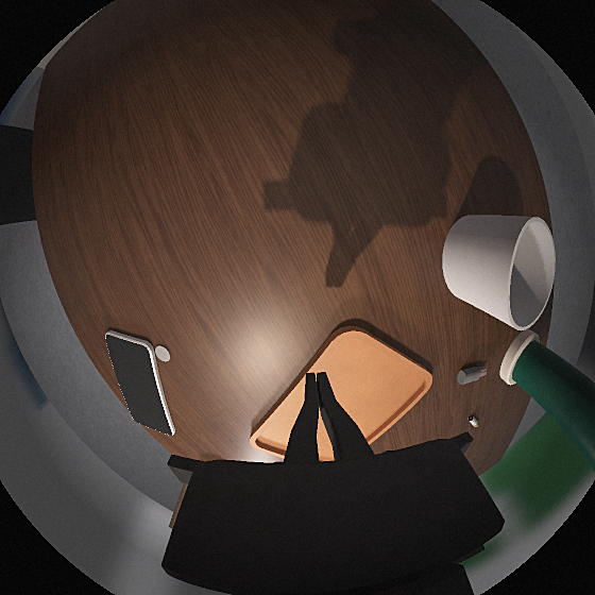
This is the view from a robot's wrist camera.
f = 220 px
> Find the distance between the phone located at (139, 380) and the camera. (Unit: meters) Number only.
0.195
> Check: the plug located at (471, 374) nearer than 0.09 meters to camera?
no
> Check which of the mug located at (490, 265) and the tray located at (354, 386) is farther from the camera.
tray
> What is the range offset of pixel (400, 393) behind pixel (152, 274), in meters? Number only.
0.038
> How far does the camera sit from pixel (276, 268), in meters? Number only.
0.168
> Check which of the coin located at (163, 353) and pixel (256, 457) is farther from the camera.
pixel (256, 457)
